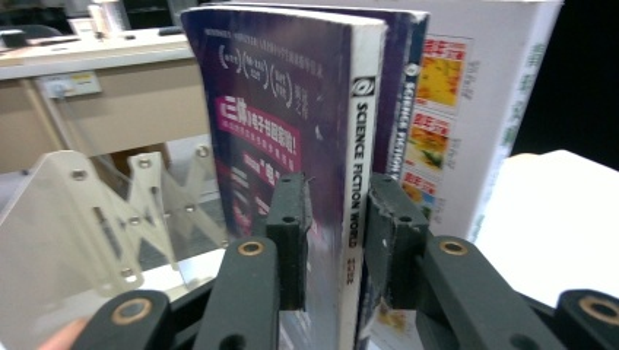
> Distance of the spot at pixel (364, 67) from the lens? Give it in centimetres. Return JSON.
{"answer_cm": 7.3}
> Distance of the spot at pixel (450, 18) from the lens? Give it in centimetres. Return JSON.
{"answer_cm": 13.7}
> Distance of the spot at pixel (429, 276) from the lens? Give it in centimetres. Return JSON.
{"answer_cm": 6.8}
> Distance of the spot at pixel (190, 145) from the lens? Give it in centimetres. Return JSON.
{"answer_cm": 218.3}
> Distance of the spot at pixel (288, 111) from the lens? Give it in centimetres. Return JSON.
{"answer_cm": 13.0}
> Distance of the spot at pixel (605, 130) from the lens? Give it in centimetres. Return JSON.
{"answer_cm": 101.3}
